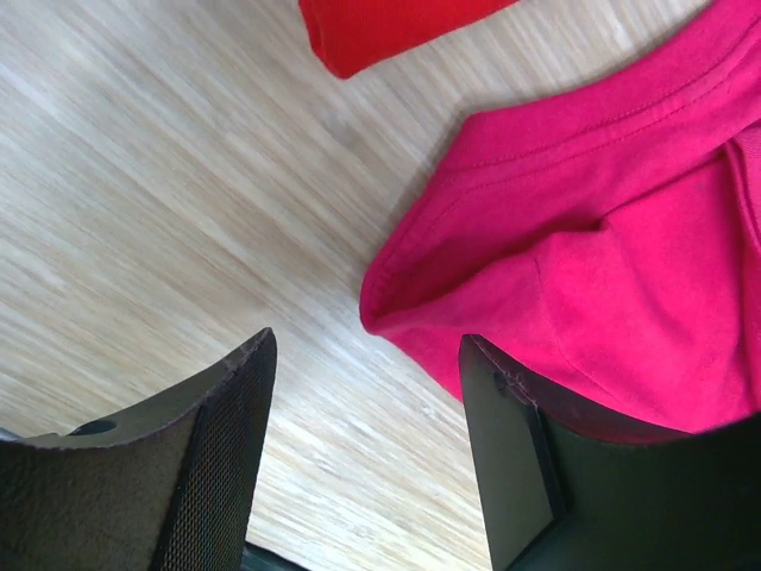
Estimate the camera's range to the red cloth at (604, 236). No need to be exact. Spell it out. seven inches
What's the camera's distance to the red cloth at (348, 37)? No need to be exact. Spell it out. four inches
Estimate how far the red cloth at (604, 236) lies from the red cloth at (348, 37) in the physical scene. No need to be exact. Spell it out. four inches
